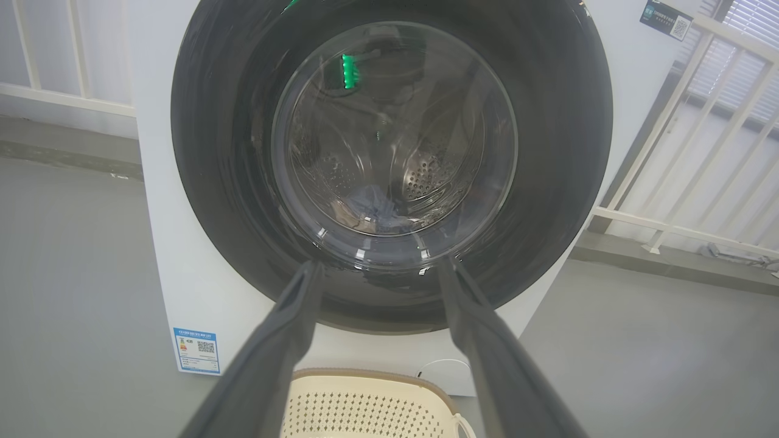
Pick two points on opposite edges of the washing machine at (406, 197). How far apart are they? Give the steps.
Real size ≈ 55.0 cm
Edge pixels: (147, 197), (599, 197)
Size in the image = 599 - 147 = 452 px
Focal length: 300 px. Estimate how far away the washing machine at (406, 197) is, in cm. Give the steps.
Depth = focal length · real size / size in the image = 300 · 55.0 / 452 = 36.5 cm
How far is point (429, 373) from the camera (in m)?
0.56
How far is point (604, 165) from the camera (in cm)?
32.7
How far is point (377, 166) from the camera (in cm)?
37.7
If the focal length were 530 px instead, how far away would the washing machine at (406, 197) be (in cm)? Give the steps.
Depth = focal length · real size / size in the image = 530 · 55.0 / 452 = 64.5 cm
